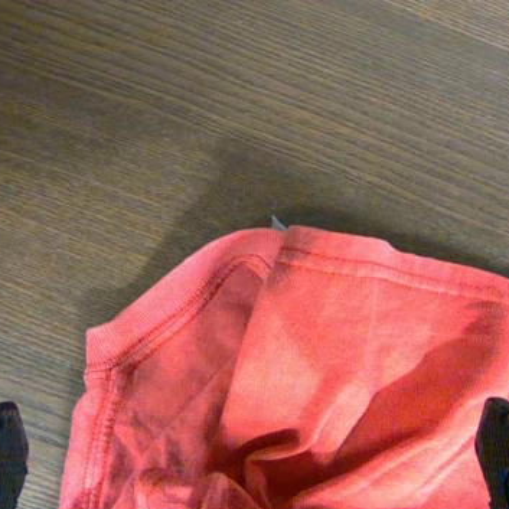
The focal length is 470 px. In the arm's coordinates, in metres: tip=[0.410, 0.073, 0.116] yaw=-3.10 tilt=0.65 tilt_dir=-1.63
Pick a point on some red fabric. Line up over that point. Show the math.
Red fabric: at (297, 369)
Spot straight below the gripper: (233, 387)
Gap right in the image ≈ 0.026 m
Gap up in the image ≈ 0.008 m
Image right, in the arm's axes = (cos(yaw), sin(yaw)) = (cos(-3.10), sin(-3.10)) = (-0.999, -0.042)
Image up, in the arm's axes = (-sin(yaw), cos(yaw)) = (0.042, -0.999)
Move = gap right · image right + gap up · image up = 0.026 · (-0.999, -0.042) + 0.008 · (0.042, -0.999) = (-0.026, -0.009) m
Target = tip + move = (0.410, 0.073) + (-0.026, -0.009) = (0.384, 0.064) m
Distance to move = √((-0.026)² + (-0.009)²) = 0.028 m
Already lined up (within 0.02 m)? 0.028 ≥ 0.02, so no
